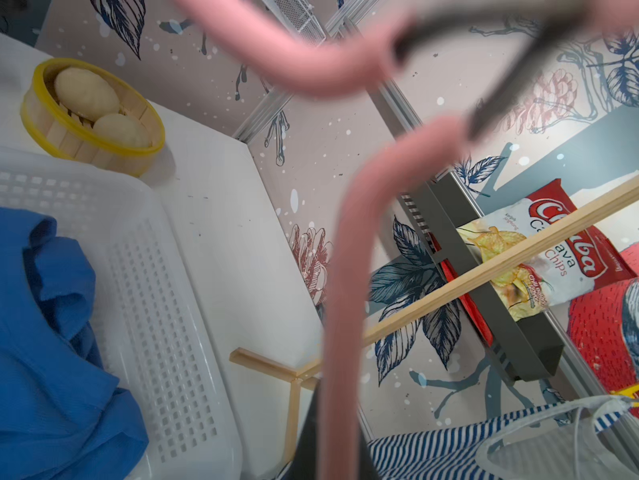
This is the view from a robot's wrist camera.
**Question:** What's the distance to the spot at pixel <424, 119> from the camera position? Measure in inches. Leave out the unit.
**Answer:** 23.9

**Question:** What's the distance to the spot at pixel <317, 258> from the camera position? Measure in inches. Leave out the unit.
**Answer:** 29.1

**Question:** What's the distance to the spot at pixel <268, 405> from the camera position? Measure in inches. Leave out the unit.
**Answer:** 17.7

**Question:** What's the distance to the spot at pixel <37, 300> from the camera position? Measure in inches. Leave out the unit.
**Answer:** 9.5

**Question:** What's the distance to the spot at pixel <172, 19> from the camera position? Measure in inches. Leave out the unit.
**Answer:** 22.0

